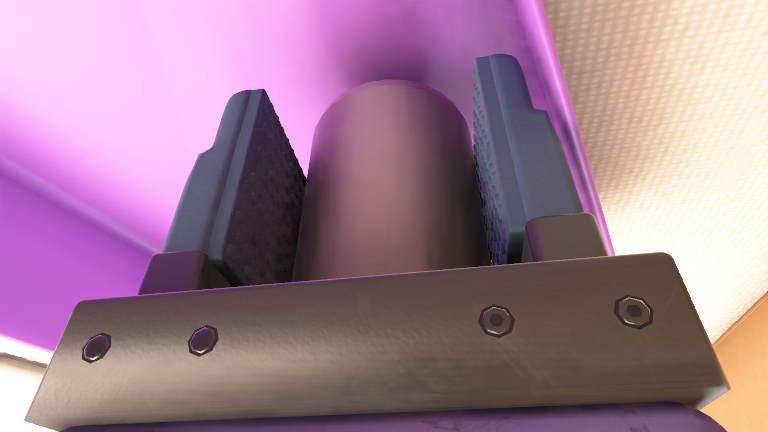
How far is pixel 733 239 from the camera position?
0.25 meters

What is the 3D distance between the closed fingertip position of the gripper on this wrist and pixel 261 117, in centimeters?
3.3

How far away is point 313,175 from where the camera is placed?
0.13 m

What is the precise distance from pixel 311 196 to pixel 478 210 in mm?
45

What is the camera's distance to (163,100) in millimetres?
171

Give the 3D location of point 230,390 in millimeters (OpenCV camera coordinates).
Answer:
(-21, 24, 63)

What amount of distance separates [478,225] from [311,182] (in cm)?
4.8

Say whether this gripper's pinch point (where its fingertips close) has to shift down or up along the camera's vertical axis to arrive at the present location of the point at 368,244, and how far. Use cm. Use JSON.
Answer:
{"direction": "down", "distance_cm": 3.1}

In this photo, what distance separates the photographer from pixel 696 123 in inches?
7.34

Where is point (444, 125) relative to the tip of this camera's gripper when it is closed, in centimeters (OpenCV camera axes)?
(1.9, -0.1, 0.1)

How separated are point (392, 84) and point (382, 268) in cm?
6.3

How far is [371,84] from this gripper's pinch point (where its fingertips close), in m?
0.02

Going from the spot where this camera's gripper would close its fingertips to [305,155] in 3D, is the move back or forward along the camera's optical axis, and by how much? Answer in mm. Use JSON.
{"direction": "forward", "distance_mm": 66}

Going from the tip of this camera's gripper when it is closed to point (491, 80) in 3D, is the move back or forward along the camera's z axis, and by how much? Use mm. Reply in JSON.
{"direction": "back", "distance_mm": 25}

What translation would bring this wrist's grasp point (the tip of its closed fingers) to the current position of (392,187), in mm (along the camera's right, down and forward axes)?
(3, 18, -19)

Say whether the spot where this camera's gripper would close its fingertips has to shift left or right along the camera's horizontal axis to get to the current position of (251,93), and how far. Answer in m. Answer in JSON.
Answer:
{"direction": "left", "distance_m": 0.033}

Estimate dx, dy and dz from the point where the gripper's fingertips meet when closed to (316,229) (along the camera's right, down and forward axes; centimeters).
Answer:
(-1.5, 2.8, -1.7)

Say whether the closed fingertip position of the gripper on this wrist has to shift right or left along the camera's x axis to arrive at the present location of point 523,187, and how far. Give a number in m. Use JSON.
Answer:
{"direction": "right", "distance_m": 0.027}

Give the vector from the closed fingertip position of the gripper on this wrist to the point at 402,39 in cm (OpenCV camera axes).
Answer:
(0.8, -3.4, 2.3)

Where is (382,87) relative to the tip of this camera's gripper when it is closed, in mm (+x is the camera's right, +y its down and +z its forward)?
(1, -13, 4)
